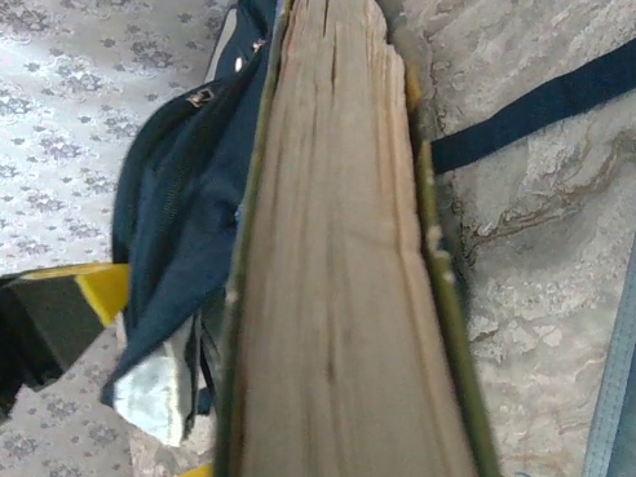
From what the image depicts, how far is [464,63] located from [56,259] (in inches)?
29.66

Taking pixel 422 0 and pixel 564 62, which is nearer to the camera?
pixel 564 62

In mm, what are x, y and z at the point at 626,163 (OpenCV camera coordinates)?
(157, -38, 254)

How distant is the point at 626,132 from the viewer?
255 millimetres

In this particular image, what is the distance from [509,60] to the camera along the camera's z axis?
31.6cm

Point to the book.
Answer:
[339, 277]

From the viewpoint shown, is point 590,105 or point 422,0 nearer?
point 590,105

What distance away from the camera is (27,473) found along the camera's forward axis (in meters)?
0.805

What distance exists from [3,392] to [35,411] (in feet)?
2.409

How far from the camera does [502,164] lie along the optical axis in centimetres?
31.4

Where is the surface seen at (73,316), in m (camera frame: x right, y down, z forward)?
(-0.129, 0.041, 0.265)

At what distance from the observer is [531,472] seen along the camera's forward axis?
27.8 cm

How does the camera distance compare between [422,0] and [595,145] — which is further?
[422,0]

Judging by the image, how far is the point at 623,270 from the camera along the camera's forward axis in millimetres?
250

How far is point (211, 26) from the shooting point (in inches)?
22.12

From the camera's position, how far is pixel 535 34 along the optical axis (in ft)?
0.994

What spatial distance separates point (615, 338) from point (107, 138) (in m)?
0.627

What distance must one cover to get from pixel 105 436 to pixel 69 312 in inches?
29.74
